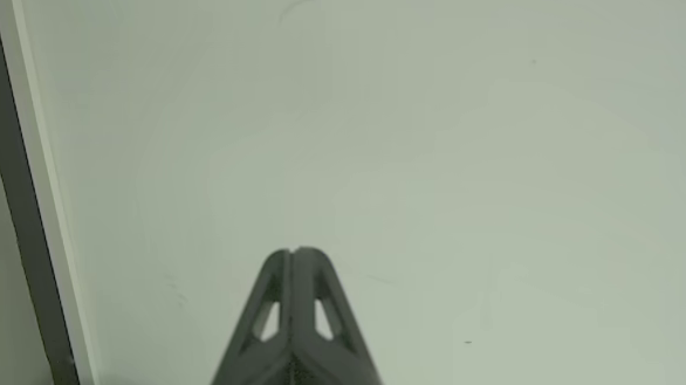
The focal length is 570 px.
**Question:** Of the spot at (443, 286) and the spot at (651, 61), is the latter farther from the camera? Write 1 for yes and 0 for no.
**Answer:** 0

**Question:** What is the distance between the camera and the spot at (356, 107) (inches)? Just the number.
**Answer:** 16.7

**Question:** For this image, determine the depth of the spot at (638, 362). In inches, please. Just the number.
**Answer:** 17.4

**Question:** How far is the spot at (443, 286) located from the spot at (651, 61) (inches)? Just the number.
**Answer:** 8.1

